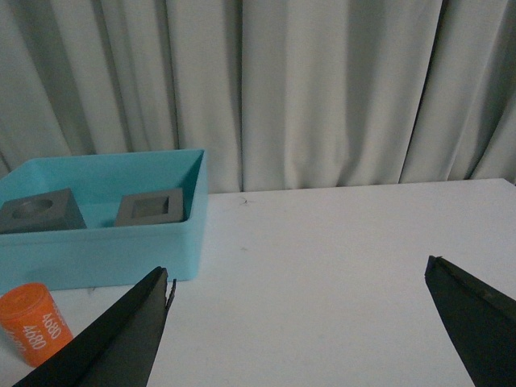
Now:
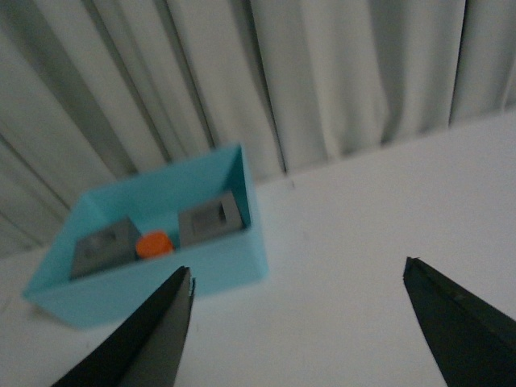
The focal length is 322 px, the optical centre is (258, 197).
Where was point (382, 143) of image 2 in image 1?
[337, 186]
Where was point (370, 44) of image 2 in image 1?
[342, 92]
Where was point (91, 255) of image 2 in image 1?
[17, 216]
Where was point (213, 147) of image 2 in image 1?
[177, 148]
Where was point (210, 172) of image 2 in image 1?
[168, 170]
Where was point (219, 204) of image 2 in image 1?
[166, 197]
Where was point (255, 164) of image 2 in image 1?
[214, 175]
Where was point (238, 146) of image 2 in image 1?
[201, 151]
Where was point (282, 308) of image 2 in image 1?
[200, 310]
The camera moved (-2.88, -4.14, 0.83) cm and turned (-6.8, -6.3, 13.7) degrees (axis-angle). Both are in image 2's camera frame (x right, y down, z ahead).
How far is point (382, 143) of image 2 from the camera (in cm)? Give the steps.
Same point in image 1: (337, 186)
Lens distortion: small
Corrected for the turn = (337, 186) rotated by (6.8, 6.3, -13.7) degrees = (367, 123)
Parallax in y = 123 − 143 = -20 px
Pixels from centre = 123 − 197 = -74 px
Depth = (focal length × move down − pixels from centre × move ahead) / parallax = (322 × (-4.14) − (-74) × 0.83) / (-20) = (-1333.08 − (-61.42)) / (-20) = -1271.66 / (-20) = 63.6 cm
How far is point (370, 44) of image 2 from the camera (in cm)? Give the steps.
Same point in image 1: (342, 92)
Lens distortion: small
Corrected for the turn = (342, 92) rotated by (6.8, 6.3, -13.7) degrees = (351, 21)
Parallax in y = 21 − 44 = -23 px
Pixels from centre = 21 − 197 = -176 px
Depth = (focal length × move down − pixels from centre × move ahead) / parallax = (322 × (-4.14) − (-176) × 0.83) / (-23) = (-1333.08 − (-146.08)) / (-23) = -1187 / (-23) = 51.6 cm
